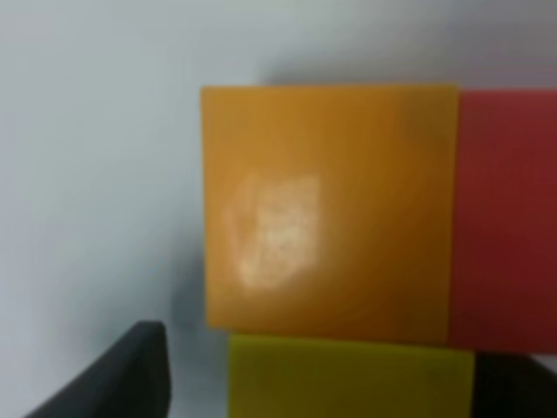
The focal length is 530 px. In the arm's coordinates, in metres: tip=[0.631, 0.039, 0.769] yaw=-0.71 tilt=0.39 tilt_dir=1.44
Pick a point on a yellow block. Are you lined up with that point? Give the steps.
Yellow block: pixel (349, 380)
Where the gripper would land: (291, 341)
Error right in the picture ≈ 0.014 m
Error up in the picture ≈ 0.000 m
Picture right, in the arm's axes = (cos(yaw), sin(yaw)) = (cos(-0.71), sin(-0.71)) = (0.758, -0.652)
Picture up, in the arm's axes = (-sin(yaw), cos(yaw)) = (0.652, 0.758)
Move = error right × picture right + error up × picture up = 0.014 × (0.758, -0.652) + 0.000 × (0.652, 0.758) = (0.011, -0.009) m
Target = tip + move = (0.631, 0.039) + (0.011, -0.009) = (0.642, 0.030) m
Length of the move = √(0.011² + (-0.009)²) = 0.014 m
Lined up (within 0.02 m)? 0.014 < 0.02, so yes
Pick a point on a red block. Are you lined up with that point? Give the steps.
Red block: pixel (505, 219)
Where the gripper would land: (291, 341)
Error right in the picture ≈ 0.040 m
Error up in the picture ≈ 0.030 m
Picture right, in the arm's axes = (cos(yaw), sin(yaw)) = (cos(-0.71), sin(-0.71)) = (0.758, -0.652)
Picture up, in the arm's axes = (-sin(yaw), cos(yaw)) = (0.652, 0.758)
Move = error right × picture right + error up × picture up = 0.040 × (0.758, -0.652) + 0.030 × (0.652, 0.758) = (0.050, -0.003) m
Target = tip + move = (0.631, 0.039) + (0.050, -0.003) = (0.681, 0.036) m
Length of the move = √(0.050² + (-0.003)²) = 0.050 m
Lined up (within 0.02 m)? 0.050 ≥ 0.02, so no
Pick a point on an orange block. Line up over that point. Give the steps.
Orange block: pixel (331, 210)
Where the gripper would land: (291, 341)
Error right in the picture ≈ 0.011 m
Error up in the picture ≈ 0.032 m
Picture right, in the arm's axes = (cos(yaw), sin(yaw)) = (cos(-0.71), sin(-0.71)) = (0.758, -0.652)
Picture up, in the arm's axes = (-sin(yaw), cos(yaw)) = (0.652, 0.758)
Move = error right × picture right + error up × picture up = 0.011 × (0.758, -0.652) + 0.032 × (0.652, 0.758) = (0.029, 0.017) m
Target = tip + move = (0.631, 0.039) + (0.029, 0.017) = (0.660, 0.056) m
Length of the move = √(0.029² + 0.017²) = 0.034 m
Lined up already (within 0.02 m)? 0.034 ≥ 0.02, so no
